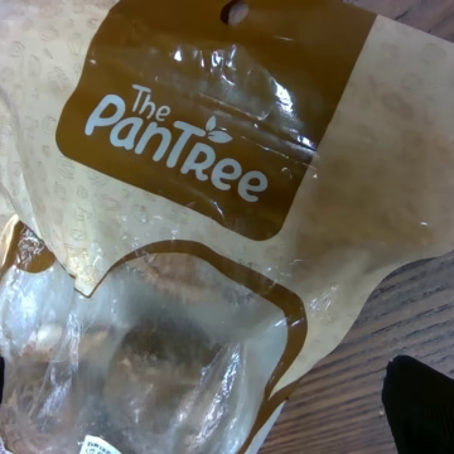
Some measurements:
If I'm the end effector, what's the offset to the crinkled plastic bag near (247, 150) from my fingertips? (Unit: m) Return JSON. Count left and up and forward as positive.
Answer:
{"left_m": -0.014, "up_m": 0.044, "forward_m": 0.034}
